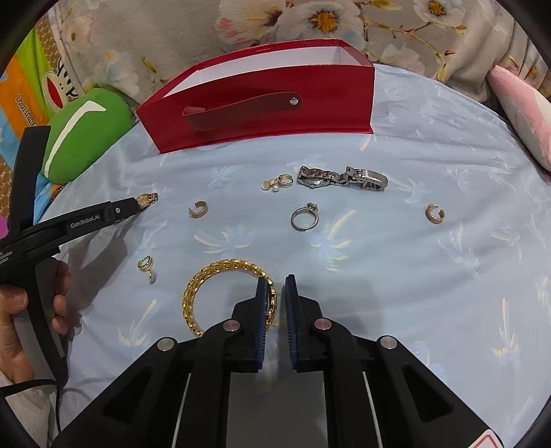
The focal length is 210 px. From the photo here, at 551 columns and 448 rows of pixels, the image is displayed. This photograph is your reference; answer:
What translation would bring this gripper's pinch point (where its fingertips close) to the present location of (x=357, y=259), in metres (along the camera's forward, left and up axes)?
(0.003, -0.052, 0.018)

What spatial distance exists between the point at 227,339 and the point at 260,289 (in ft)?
0.133

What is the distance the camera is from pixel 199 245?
0.527 ft

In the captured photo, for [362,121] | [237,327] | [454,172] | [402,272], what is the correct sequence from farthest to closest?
[362,121] > [454,172] > [402,272] > [237,327]

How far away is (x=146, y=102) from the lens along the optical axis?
24.5 centimetres

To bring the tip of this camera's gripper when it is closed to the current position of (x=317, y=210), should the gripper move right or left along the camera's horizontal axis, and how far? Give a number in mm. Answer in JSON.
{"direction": "right", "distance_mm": 31}

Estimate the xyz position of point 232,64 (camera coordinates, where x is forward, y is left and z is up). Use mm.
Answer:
(355, 96, 366)

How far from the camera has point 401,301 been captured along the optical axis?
0.108 metres

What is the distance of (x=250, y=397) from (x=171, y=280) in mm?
100

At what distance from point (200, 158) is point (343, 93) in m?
0.190

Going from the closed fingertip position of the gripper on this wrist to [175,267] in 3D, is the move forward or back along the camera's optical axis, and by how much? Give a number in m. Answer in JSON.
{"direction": "forward", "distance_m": 0.020}

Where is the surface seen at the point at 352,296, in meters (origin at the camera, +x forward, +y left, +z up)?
(0.117, -0.045, -0.038)

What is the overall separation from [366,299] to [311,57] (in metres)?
0.457

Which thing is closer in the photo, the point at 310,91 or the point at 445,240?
the point at 445,240

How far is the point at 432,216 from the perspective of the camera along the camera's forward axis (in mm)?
139

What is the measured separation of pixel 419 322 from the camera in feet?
0.319

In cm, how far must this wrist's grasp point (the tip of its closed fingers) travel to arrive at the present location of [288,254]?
2.6

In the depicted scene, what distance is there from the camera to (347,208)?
16.1 cm

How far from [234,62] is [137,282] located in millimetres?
459

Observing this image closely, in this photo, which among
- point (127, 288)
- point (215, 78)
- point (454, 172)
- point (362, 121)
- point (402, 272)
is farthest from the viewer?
point (215, 78)

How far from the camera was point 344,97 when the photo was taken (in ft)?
0.665

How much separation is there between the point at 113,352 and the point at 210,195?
168 mm

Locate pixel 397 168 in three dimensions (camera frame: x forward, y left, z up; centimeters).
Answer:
(18.4, -12.2, 6.3)

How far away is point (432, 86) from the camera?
310mm

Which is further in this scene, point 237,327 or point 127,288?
point 127,288

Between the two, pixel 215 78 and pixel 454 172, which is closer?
pixel 454 172

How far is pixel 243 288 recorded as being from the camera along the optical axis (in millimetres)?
131
